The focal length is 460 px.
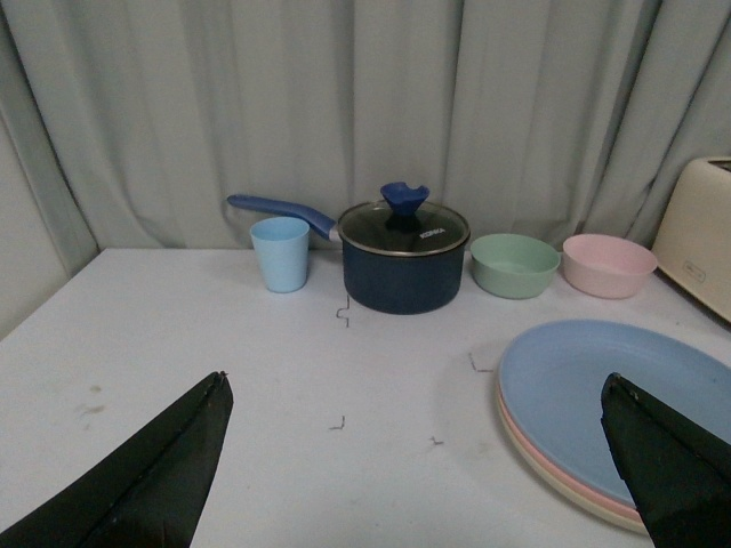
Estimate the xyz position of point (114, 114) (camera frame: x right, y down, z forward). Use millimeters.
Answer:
(-328, -217, 592)

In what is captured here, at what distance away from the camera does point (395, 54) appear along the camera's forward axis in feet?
1.79

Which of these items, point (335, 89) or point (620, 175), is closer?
point (335, 89)

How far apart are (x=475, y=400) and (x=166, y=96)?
1.689ft

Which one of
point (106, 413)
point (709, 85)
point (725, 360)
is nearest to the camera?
point (106, 413)

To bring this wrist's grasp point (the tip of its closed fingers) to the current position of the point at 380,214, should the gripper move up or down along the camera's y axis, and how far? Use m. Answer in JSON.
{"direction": "up", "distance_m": 0.109}

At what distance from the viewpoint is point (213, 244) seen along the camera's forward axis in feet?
2.33

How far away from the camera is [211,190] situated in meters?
0.65

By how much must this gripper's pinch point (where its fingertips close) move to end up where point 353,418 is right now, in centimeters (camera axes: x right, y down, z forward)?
(-2.0, 10.8, 32.5)

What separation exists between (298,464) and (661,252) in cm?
57.4

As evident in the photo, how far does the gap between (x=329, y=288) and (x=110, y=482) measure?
561 millimetres

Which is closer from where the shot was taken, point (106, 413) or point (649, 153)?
point (106, 413)

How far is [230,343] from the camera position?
0.53 m

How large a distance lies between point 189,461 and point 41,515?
23 mm

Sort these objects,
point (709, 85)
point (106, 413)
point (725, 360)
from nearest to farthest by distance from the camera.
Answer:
point (106, 413) < point (725, 360) < point (709, 85)

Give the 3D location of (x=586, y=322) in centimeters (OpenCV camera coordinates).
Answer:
(23.5, 4.4, 48.2)

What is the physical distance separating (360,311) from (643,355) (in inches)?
12.51

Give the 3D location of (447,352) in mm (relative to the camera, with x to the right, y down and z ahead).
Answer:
(92, 80, 510)

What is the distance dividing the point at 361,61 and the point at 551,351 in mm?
399

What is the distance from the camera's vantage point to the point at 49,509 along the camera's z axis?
63mm

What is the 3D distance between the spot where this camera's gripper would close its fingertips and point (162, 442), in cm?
5.0

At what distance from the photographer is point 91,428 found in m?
0.42

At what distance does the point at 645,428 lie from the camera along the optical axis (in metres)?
0.09

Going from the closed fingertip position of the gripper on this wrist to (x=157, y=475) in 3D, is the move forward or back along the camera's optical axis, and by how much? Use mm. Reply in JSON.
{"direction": "back", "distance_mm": 30}

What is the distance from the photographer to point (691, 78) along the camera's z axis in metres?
0.55

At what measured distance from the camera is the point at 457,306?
1.934 ft
